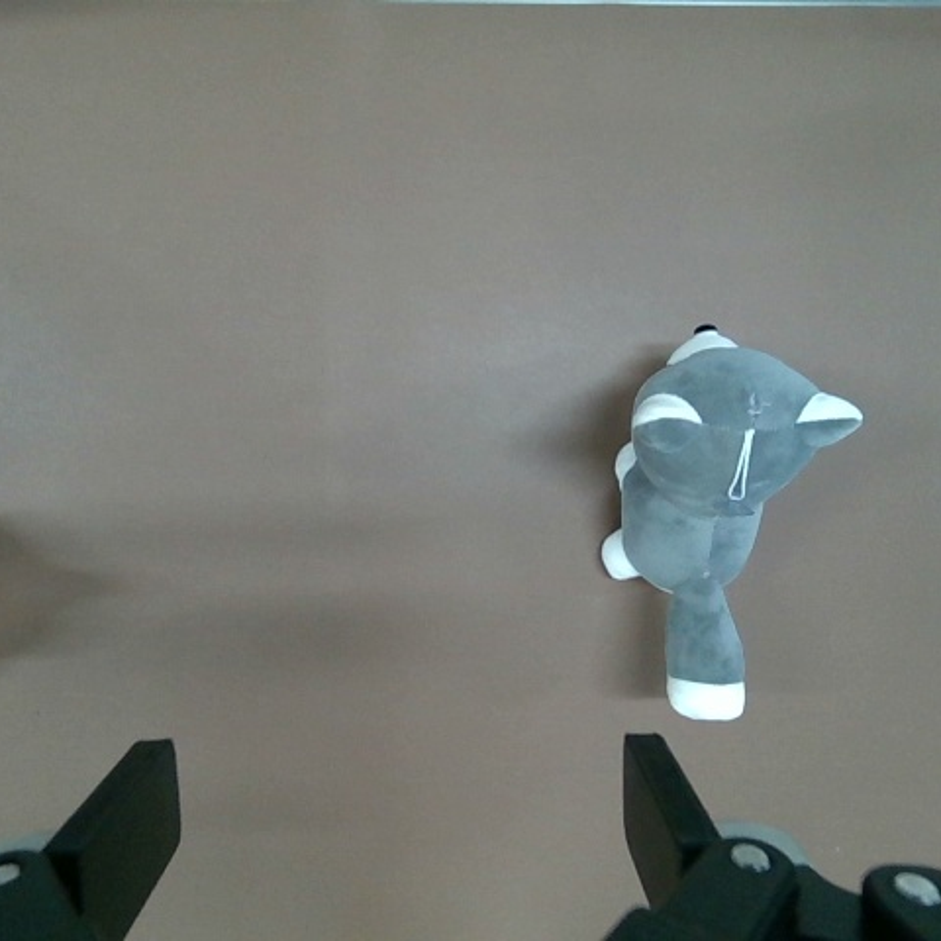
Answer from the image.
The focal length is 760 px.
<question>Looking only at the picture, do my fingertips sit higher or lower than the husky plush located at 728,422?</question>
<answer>In the picture, the fingertips appear lower than the husky plush located at 728,422.</answer>
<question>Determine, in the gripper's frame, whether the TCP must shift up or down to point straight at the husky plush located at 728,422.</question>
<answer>Move up.</answer>
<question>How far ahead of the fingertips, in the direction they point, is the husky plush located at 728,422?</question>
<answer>About 30.3 centimeters along the axis.</answer>
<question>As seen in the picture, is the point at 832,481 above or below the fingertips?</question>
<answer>The point at 832,481 appears above the fingertips in the picture.</answer>
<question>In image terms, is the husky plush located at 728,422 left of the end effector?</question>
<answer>nope</answer>
